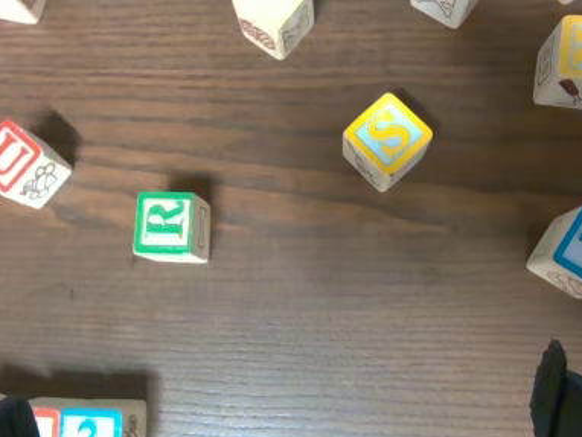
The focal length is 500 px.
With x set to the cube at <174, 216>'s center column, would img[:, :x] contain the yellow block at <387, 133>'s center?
no

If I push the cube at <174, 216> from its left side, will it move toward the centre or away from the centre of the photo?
toward the centre

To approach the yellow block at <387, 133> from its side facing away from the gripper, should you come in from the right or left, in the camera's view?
right

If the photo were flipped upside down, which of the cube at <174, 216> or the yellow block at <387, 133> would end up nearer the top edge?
the cube

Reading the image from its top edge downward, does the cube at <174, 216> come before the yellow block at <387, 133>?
no

